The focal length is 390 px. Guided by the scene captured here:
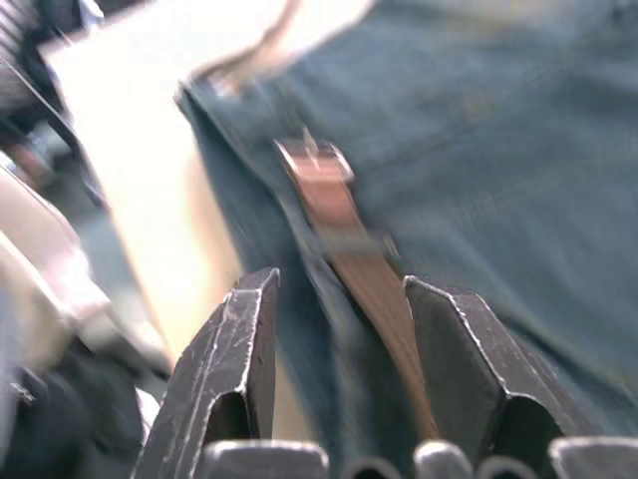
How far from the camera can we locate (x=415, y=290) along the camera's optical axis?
0.314 feet

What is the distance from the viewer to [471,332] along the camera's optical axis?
2.70 inches

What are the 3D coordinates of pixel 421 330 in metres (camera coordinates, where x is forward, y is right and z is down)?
(0.092, 0.024, 0.021)

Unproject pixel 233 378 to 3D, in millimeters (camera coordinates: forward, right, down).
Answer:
(60, -13, 21)

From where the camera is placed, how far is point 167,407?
0.189 feet

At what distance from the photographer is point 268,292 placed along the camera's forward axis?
84mm

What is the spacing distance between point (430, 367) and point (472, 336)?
0.067 ft

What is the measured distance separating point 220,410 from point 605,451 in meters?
0.052

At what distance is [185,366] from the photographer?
0.209ft

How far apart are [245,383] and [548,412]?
0.045 meters

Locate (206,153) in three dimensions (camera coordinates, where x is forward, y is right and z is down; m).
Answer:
(0.236, -0.067, -0.052)

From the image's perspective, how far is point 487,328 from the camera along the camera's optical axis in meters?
0.070

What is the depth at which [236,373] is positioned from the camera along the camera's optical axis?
6.0 cm

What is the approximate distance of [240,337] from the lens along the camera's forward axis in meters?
0.067

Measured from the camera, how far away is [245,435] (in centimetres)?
6.2
